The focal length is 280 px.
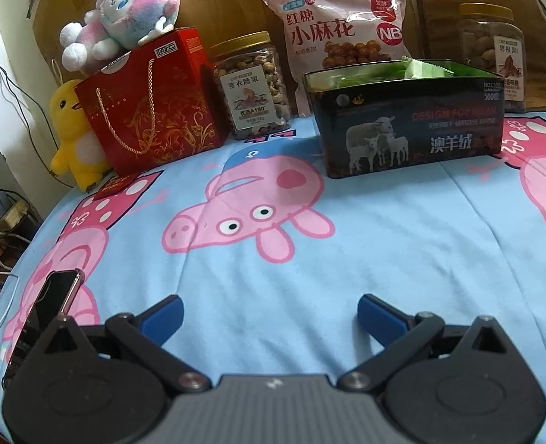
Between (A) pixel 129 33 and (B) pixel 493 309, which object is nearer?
(B) pixel 493 309

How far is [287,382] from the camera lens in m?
0.058

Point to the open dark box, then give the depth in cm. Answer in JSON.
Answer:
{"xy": [409, 125], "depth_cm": 21.3}

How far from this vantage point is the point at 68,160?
419 millimetres

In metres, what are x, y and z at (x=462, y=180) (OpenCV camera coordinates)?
(0.167, -0.039, 0.203)

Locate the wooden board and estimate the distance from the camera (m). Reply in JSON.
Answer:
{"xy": [222, 2], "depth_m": 0.366}

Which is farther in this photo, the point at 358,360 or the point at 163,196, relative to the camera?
the point at 163,196

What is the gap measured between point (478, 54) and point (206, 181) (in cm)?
43.2

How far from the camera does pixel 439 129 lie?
21.2 centimetres

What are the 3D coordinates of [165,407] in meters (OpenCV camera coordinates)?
(-0.024, 0.041, 0.048)

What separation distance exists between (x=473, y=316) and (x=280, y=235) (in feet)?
0.486

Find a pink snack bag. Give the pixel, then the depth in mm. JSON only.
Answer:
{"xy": [338, 25], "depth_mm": 330}

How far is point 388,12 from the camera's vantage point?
322mm

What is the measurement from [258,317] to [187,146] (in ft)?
1.086

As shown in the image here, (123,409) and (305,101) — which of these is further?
(305,101)

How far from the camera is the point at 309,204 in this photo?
23.3 cm

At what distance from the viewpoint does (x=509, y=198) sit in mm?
169

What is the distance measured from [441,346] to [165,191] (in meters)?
0.330

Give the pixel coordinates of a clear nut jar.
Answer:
[252, 87]

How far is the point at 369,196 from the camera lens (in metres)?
0.220

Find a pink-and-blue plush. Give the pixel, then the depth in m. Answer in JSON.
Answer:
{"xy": [125, 16], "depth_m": 0.278}

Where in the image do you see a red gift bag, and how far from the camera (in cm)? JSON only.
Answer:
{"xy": [148, 106], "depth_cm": 36.4}

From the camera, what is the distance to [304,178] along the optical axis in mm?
266
